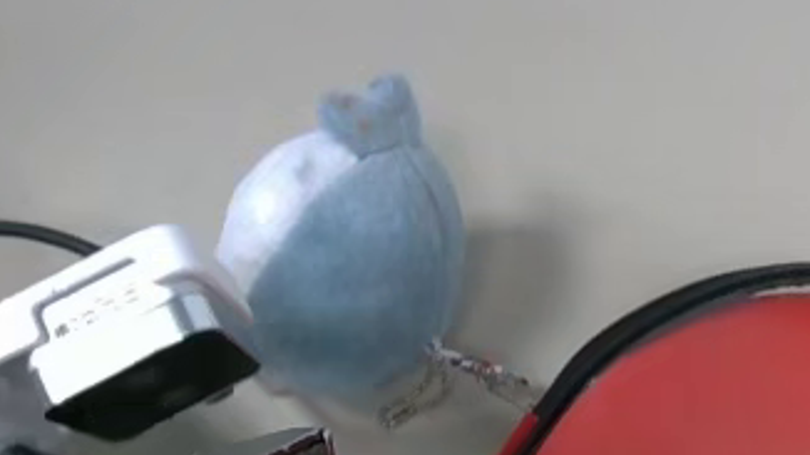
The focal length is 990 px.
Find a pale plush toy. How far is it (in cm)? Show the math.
Location: (344, 225)
Edges: (305, 135), (406, 416)
Size in the image = √((406 − 305)² + (416 − 135)²) = 299 px
Physical size ≈ 8.8 cm
Distance from the camera = focal length × physical size ÷ size in the image = 990 × 8.8 ÷ 299 = 29.1 cm
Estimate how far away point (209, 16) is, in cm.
48.3
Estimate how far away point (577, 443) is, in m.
0.264
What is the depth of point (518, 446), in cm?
26.8
